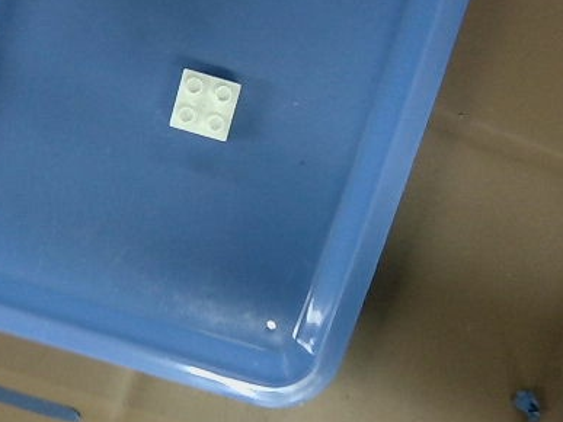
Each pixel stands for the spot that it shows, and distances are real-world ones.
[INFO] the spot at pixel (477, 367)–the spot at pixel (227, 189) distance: 18.6 centimetres
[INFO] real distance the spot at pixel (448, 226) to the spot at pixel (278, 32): 14.9 centimetres
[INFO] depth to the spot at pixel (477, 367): 41.5 centimetres
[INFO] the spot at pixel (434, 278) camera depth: 40.5 centimetres
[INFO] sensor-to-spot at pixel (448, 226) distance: 40.2 centimetres
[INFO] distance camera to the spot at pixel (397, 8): 38.2 centimetres
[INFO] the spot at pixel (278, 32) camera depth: 38.0 centimetres
